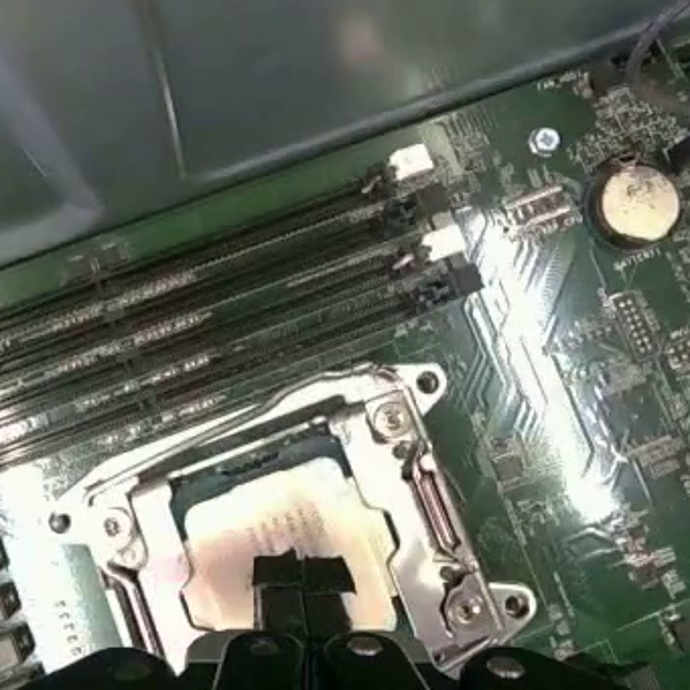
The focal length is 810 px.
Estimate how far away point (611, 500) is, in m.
0.20
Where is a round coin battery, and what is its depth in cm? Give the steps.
Position in the image: (632, 203)
Opposite edges: (585, 202), (680, 202)
Size in the image = 680 − 585 = 95 px
True size ≈ 2.3 cm
Depth = focal length × true size ÷ size in the image = 810 × 2.3 ÷ 95 = 19.6 cm
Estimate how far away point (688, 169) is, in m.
0.21
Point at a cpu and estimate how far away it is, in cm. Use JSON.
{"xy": [264, 534], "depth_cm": 18.6}
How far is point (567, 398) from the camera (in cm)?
19.9
